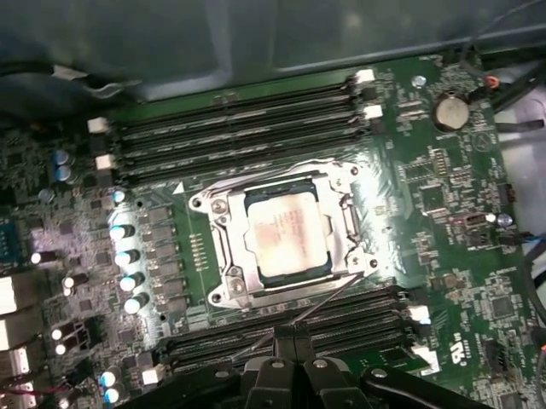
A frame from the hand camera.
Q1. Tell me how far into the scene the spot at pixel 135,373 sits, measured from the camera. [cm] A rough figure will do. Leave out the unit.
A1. 19

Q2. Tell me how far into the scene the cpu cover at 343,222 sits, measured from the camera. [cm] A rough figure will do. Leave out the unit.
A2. 19

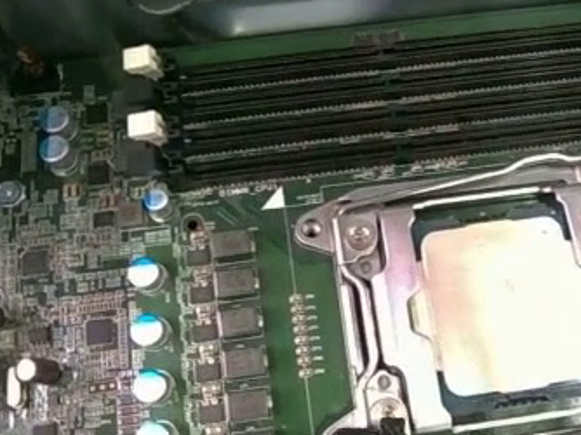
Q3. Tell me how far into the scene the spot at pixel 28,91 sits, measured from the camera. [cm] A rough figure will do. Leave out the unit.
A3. 21

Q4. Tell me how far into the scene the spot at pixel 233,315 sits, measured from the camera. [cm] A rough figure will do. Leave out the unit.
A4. 18

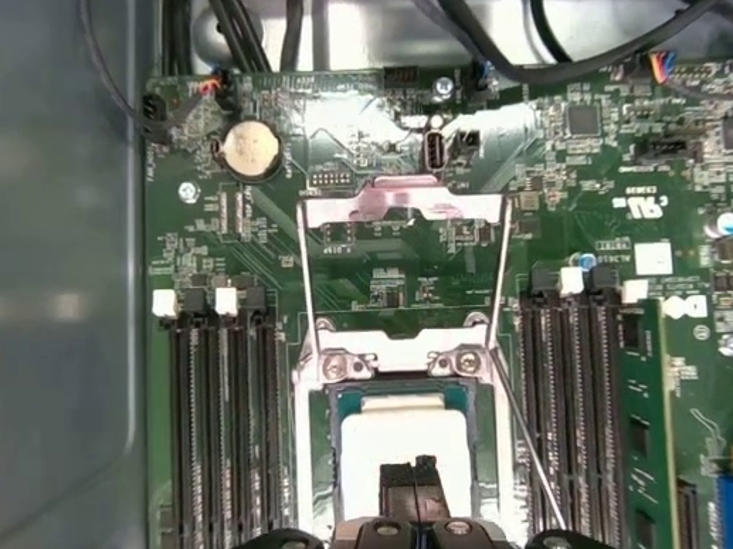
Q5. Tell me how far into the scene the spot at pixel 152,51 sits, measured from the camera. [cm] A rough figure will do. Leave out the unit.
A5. 22

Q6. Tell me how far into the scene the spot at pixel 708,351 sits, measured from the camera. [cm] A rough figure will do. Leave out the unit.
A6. 20

